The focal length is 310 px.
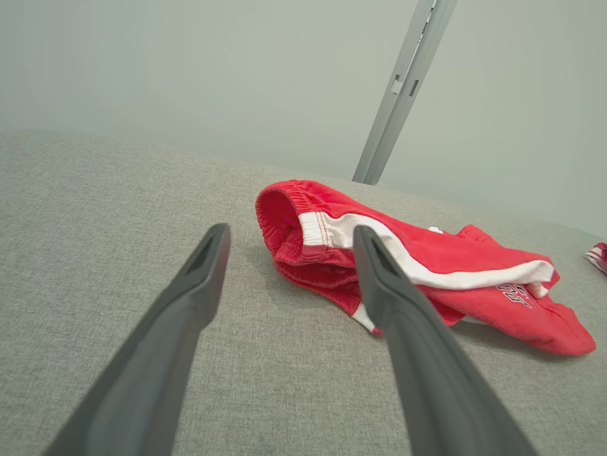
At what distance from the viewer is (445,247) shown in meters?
0.28

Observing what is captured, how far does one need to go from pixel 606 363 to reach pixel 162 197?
1.436ft

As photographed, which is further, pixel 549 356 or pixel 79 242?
pixel 549 356

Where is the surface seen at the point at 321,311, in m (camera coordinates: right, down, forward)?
(0.013, 0.063, 0.238)

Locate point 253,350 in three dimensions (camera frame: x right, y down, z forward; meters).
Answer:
(-0.033, 0.079, 0.200)

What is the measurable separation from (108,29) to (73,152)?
15.68 inches

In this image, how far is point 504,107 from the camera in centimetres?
72.9

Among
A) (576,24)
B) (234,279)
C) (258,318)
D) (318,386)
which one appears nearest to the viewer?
(318,386)

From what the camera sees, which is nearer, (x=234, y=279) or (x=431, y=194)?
(x=234, y=279)

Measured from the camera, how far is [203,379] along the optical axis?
0.584ft

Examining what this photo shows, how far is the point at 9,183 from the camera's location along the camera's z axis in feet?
0.87

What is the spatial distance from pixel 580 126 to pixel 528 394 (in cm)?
82.5

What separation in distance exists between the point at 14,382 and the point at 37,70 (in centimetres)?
73.5

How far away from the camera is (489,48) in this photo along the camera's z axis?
0.66 m

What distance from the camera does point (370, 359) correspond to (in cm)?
21.8

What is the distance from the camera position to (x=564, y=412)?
0.753 ft

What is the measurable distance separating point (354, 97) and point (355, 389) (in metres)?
0.63

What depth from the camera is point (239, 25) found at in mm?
584

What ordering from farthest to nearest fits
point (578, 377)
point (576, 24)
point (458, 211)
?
point (576, 24) > point (458, 211) > point (578, 377)

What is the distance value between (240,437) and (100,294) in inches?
5.05

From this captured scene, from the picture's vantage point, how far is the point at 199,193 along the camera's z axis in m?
0.32

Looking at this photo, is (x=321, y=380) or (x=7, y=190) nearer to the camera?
(x=321, y=380)

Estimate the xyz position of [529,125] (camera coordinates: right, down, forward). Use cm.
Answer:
(54.0, -24.6, 75.7)
